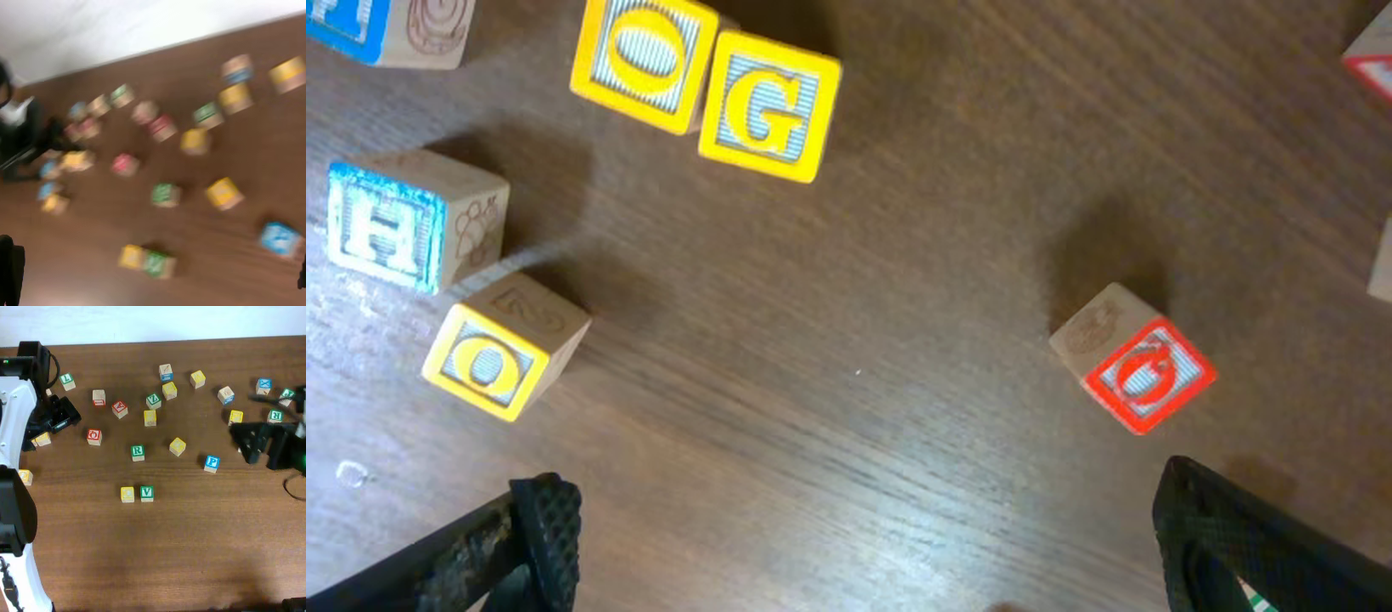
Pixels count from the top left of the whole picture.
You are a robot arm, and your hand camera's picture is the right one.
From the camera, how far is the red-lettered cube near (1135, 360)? 16.4 cm from the camera.
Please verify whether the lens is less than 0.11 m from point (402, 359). no
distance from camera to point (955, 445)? That's 21.4 cm.
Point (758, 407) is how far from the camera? That's 20.9 cm.
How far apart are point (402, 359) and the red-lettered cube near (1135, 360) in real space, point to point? It comes to 25.5 cm.
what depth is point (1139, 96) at Somewhere near 16.9 cm.
